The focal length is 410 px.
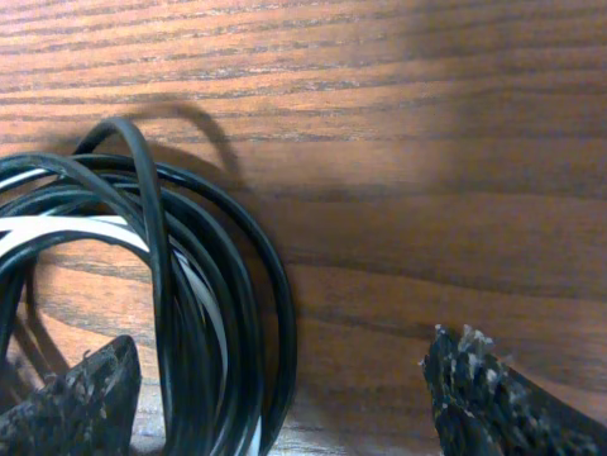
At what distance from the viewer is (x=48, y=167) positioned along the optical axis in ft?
0.36

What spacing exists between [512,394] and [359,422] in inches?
1.96

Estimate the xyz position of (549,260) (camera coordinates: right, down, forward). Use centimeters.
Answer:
(6.1, 0.8, 10.6)

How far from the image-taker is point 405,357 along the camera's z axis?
0.11m

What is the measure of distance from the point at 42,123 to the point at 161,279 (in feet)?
0.28

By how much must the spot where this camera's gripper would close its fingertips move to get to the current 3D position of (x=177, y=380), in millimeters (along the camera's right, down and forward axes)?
(-23, 2, 1)

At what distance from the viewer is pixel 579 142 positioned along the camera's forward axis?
0.11 meters

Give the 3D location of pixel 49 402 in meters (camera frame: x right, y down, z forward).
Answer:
(-0.041, 0.028, 0.063)

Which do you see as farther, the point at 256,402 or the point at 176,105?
the point at 176,105

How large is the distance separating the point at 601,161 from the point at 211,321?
0.348 feet

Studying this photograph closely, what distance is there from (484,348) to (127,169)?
106 millimetres

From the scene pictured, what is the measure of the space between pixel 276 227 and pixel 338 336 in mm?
34

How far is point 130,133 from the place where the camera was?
0.360 feet

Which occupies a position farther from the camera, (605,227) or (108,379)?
(605,227)

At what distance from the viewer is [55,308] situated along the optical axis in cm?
12.6

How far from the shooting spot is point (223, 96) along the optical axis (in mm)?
125

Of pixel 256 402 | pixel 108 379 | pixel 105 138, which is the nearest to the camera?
pixel 108 379

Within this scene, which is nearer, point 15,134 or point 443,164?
point 443,164

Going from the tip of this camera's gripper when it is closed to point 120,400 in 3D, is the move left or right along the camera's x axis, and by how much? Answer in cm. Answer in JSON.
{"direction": "left", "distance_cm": 2.9}

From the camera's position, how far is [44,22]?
140 mm

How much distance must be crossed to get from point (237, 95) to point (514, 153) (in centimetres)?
7.9

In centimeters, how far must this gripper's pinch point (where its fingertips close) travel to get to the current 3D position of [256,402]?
1.5

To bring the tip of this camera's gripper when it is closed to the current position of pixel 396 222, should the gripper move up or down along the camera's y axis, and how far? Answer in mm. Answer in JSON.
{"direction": "up", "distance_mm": 36}

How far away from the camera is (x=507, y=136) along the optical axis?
0.364 ft

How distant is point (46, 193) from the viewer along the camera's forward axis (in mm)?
112

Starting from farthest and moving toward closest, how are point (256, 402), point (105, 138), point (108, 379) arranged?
point (105, 138) > point (256, 402) > point (108, 379)

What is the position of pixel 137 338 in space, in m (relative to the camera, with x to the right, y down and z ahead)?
(-0.050, 0.033, 0.120)
